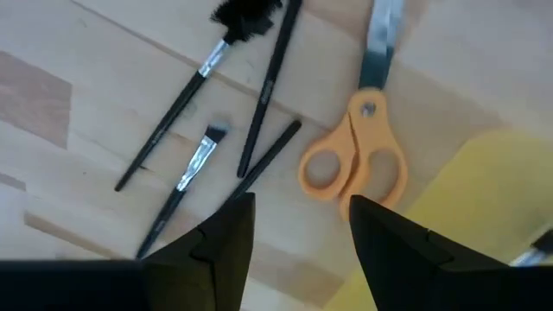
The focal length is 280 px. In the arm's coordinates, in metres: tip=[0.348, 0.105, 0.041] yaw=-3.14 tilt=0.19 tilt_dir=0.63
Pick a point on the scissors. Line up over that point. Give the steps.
Scissors: at (361, 136)
Where the gripper would land: (311, 149)
Gap right in the picture ~ 0.026 m
Gap up in the picture ~ 0.010 m
Picture right, in the arm's axes = (cos(yaw), sin(yaw)) = (cos(-3.14), sin(-3.14)) = (-1.000, -0.002)
Picture up, in the arm's axes = (-sin(yaw), cos(yaw)) = (0.002, -1.000)
Move = gap right * picture right + gap up * picture up = 0.026 * (-1.000, -0.002) + 0.010 * (0.002, -1.000) = (-0.026, -0.010) m
New position = tip + move = (0.348, 0.105) + (-0.026, -0.010) = (0.322, 0.095) m
Distance to move = sqrt((-0.026)**2 + (-0.010)**2) = 0.028 m
Already lined up (within 0.02 m)? 0.028 >= 0.02, so no
